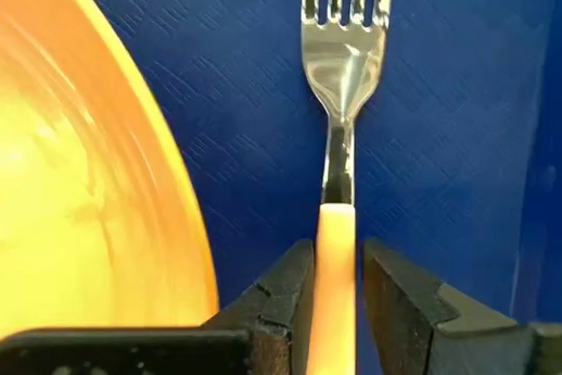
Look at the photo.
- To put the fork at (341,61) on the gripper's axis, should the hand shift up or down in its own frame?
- Up
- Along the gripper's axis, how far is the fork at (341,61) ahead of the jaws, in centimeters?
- Around 1.1 centimeters
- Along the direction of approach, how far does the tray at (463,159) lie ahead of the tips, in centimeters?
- Around 1.6 centimeters
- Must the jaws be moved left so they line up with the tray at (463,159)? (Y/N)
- N
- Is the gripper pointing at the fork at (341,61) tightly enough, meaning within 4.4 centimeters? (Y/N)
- N
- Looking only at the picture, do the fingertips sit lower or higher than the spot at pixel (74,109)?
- Lower
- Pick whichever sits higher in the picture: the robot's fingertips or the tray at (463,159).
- The tray at (463,159)
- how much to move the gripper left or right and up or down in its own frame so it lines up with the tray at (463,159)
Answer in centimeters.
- Right 4.1 centimeters, up 2.6 centimeters
